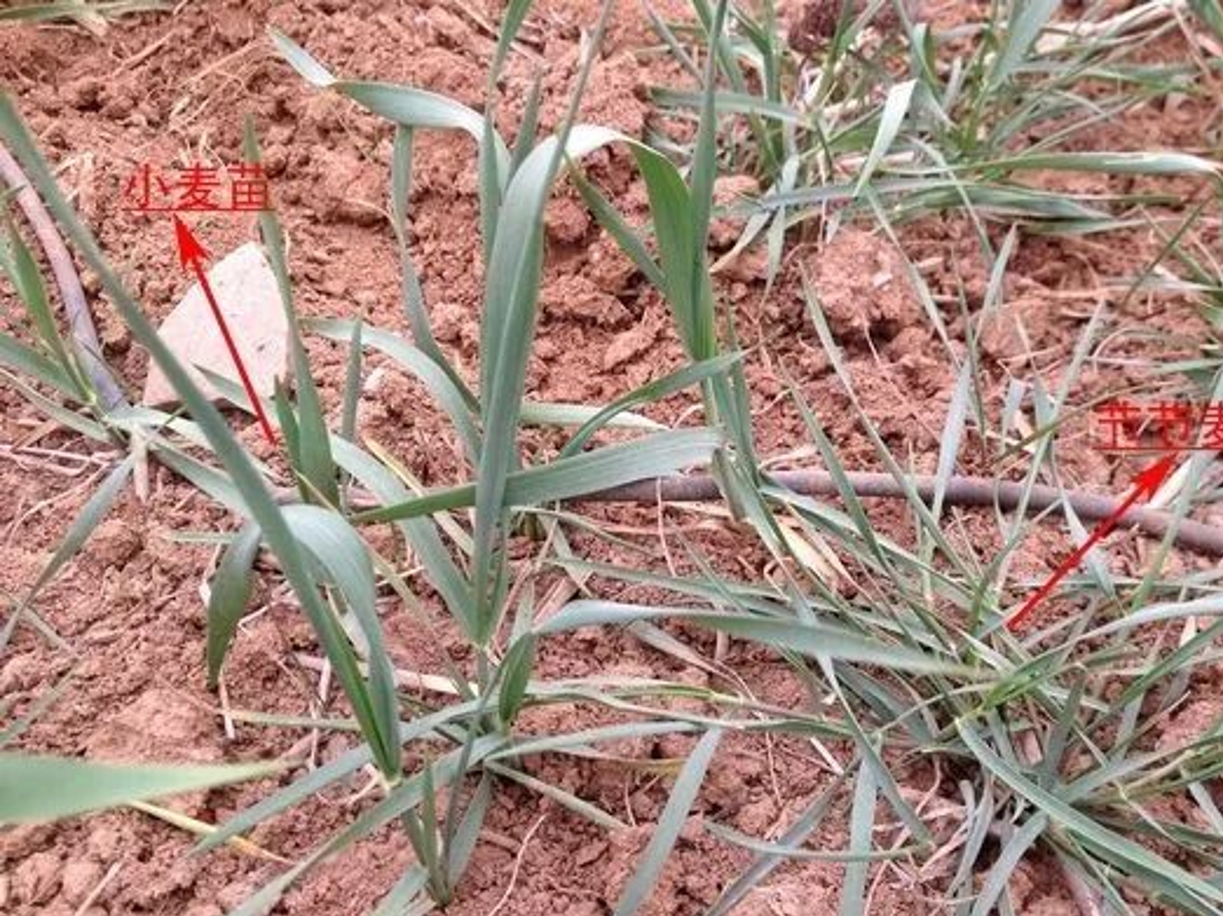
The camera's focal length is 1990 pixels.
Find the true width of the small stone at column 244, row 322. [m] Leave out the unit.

0.055

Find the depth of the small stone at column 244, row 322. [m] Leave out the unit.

0.621

